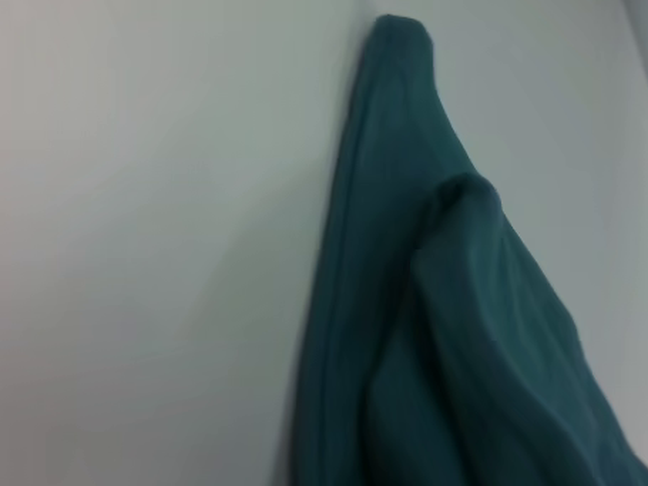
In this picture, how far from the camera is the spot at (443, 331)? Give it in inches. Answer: around 8.8 in
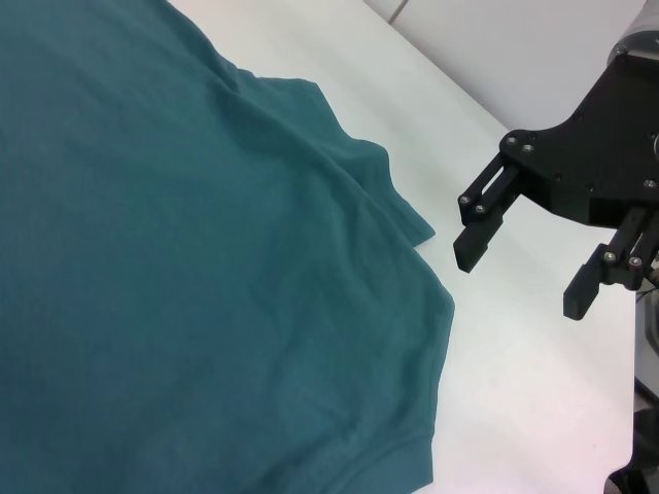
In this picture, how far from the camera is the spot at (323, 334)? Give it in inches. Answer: around 14.2 in
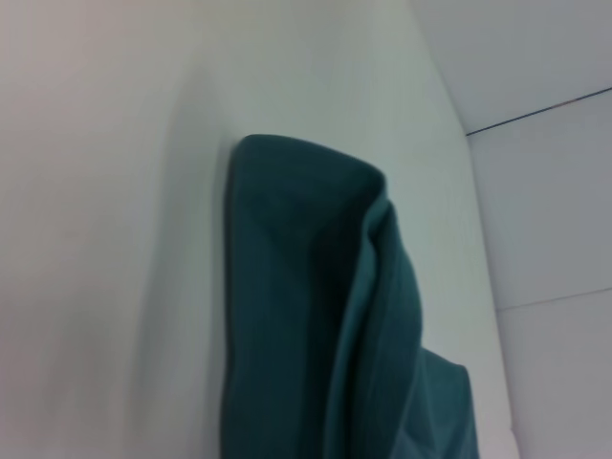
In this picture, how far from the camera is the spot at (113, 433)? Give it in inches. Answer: around 7.3 in
